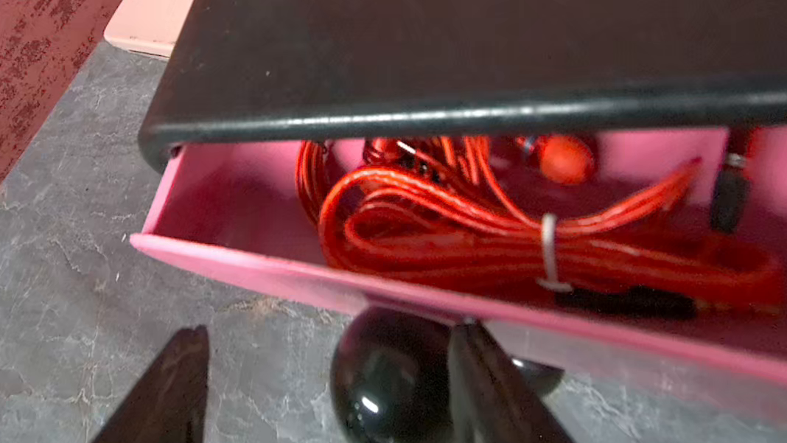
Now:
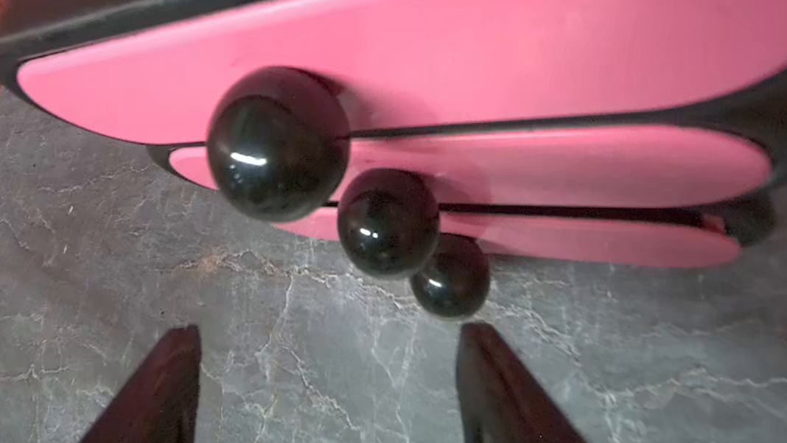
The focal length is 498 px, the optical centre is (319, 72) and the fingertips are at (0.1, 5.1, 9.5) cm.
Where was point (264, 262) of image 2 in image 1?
[320, 311]
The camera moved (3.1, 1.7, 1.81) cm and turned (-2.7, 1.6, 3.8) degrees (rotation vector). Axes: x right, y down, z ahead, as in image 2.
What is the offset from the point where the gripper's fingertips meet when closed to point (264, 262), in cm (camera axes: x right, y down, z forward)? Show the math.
In image 1: (320, 311)
Lens distortion: small
Corrected for the turn = (320, 311) rotated by (2.7, -1.6, -3.8) degrees = (321, 283)
Parallax in x = 321 − 264 = 57 px
Pixels from centre = 321 − 319 = 2 px
Depth = (focal length × move right − pixels from centre × move ahead) ÷ parallax = (498 × 3.1 − 2 × 1.81) ÷ 57 = (1543.8 − 3.62) ÷ 57 = 1540.18 ÷ 57 = 27.0 cm
Right of the camera ≈ -3.0 cm
Down from the camera ≈ 9.6 cm
Offset = (right, down, depth) − fingertips = (-3.0, 9.6, 27.0) − (0.1, 5.1, 9.5) = (-3.1, 4.5, 17.5) cm
Between the fingers? no
